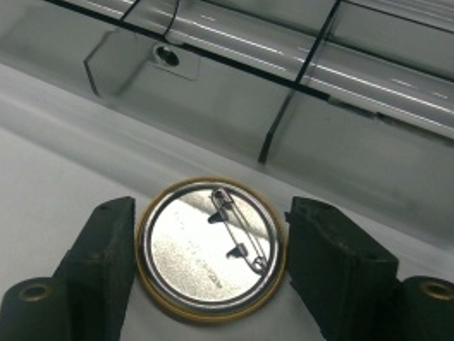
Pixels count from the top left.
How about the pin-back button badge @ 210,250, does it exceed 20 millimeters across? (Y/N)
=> Y
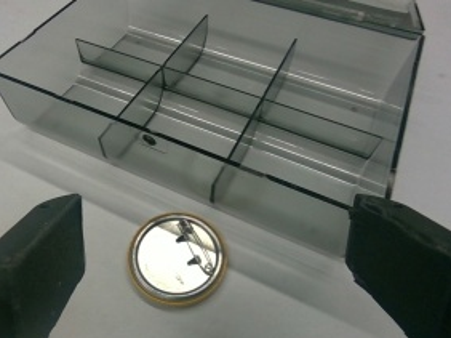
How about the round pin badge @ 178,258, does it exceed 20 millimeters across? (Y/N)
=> Y
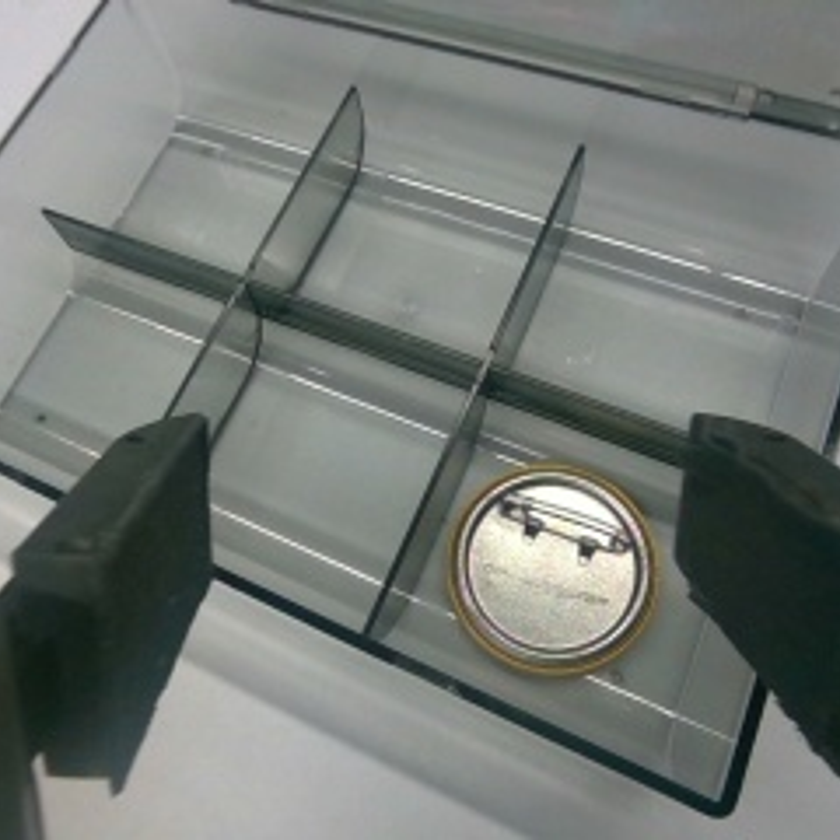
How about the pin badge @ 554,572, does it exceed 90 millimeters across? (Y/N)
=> N
